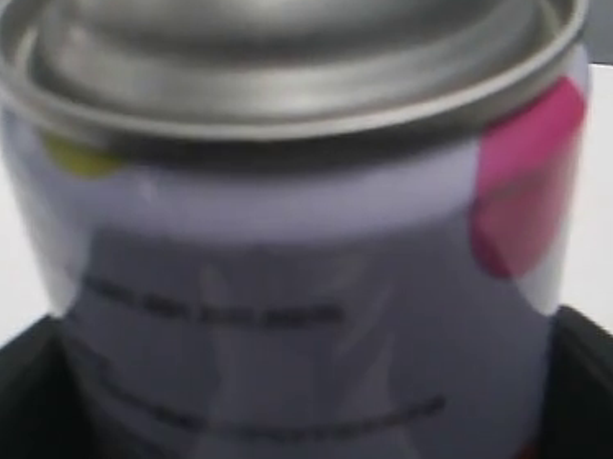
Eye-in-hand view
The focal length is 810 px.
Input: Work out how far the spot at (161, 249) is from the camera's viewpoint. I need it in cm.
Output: 6.8 centimeters
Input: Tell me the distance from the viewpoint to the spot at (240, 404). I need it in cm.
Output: 7.6 centimeters
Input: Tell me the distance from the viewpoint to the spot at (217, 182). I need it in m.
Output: 0.066 meters
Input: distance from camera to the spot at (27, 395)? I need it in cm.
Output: 9.3 centimeters
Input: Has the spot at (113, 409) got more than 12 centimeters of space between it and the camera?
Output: No
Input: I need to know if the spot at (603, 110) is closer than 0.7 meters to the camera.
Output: Yes
